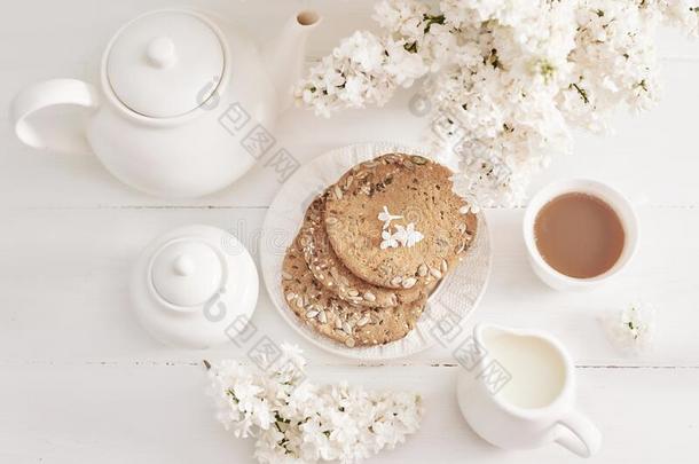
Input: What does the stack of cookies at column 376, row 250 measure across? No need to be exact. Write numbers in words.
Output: One hundred twenty-one millimetres
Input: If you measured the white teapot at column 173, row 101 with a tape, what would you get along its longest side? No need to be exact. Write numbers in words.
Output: Two hundred twenty-five millimetres
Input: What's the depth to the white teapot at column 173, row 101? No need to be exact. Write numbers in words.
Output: One thousand five millimetres
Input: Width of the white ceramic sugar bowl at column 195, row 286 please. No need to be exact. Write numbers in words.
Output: One hundred one millimetres
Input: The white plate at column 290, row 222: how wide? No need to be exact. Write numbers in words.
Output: One hundred eighty-eight millimetres
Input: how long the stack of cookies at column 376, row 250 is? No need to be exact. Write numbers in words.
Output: One hundred seventy millimetres
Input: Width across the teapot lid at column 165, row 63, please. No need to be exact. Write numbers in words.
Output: Ninety-one millimetres
